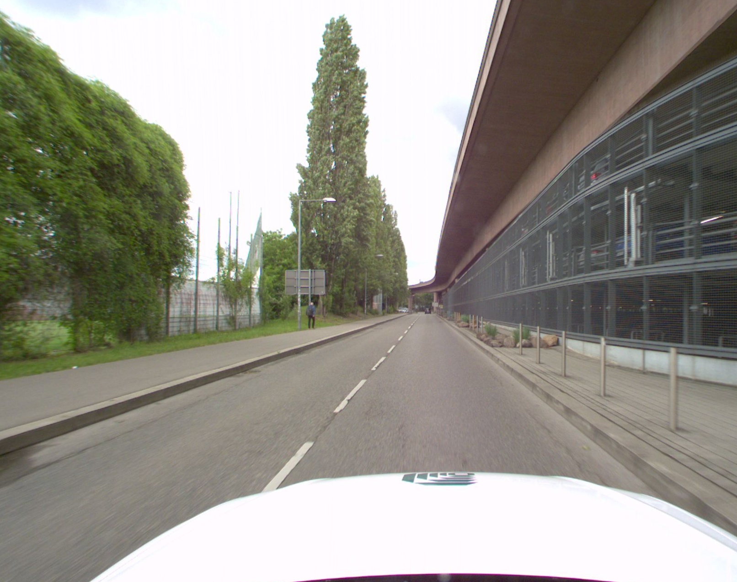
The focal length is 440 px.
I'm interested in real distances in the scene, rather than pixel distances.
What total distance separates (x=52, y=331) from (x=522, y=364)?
12664 millimetres

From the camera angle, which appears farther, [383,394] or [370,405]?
[383,394]

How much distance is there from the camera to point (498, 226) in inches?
1418

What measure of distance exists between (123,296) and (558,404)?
14596 millimetres

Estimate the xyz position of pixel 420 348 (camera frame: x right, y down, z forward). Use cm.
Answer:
(211, 219, 1687)

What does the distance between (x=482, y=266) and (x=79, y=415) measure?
3567 centimetres

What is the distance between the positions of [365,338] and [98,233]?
42.8ft

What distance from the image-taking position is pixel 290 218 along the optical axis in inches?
1669

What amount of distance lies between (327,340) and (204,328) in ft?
20.8

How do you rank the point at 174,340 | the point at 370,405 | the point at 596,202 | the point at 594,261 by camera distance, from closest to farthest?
the point at 370,405 → the point at 596,202 → the point at 594,261 → the point at 174,340

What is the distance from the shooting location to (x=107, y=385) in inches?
348

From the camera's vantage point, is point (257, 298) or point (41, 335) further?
point (257, 298)

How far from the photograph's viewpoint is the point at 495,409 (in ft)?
21.1

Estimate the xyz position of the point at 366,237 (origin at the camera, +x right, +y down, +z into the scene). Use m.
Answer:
(0.16, -5.04, 43.69)

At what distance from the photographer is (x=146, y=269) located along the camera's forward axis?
55.3 feet

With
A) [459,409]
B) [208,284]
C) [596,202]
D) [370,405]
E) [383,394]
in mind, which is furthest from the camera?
[208,284]

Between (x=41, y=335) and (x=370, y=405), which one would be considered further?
(x=41, y=335)

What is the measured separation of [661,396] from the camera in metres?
6.35

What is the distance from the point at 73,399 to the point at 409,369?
662 cm

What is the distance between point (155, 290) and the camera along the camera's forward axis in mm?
17468

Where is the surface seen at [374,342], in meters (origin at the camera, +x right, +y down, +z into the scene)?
(0.45, 2.38, 20.81)

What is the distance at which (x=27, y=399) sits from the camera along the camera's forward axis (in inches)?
298

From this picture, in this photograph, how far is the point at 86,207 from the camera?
546 inches
